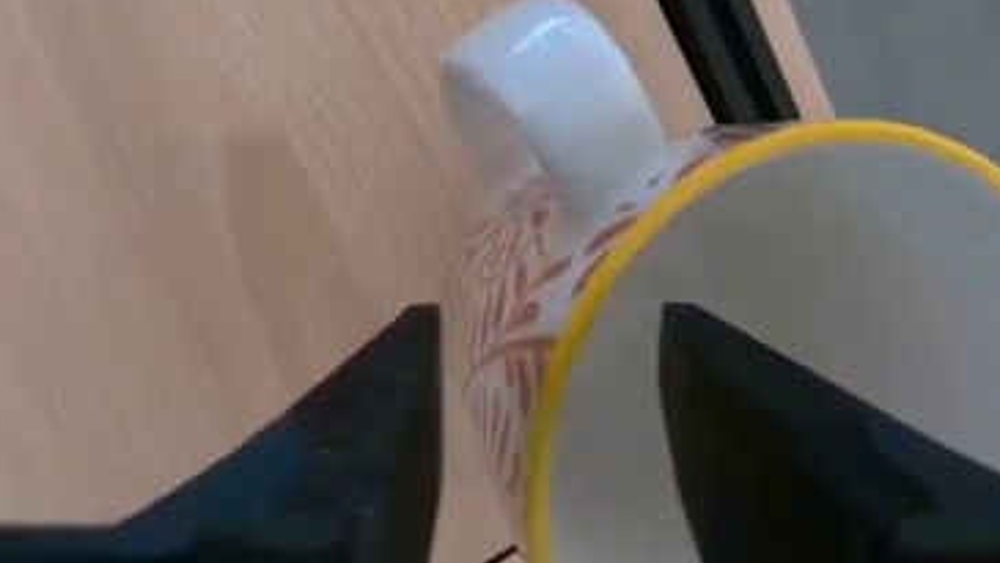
the orange-patterned mug left-right relation to gripper:
right
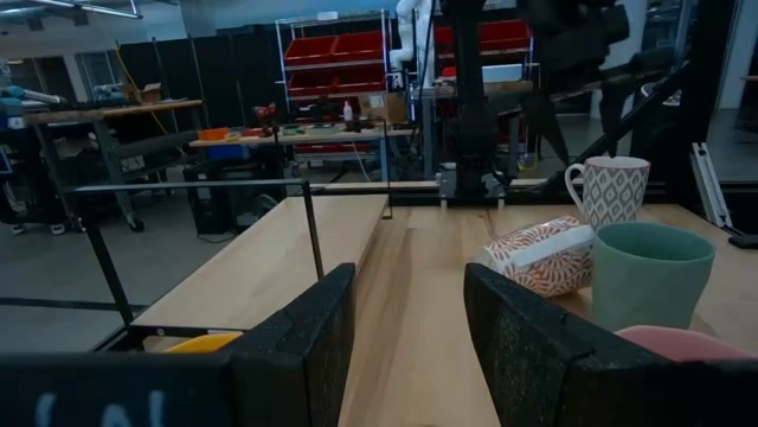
the teal-green mug left-right relation to gripper:
right
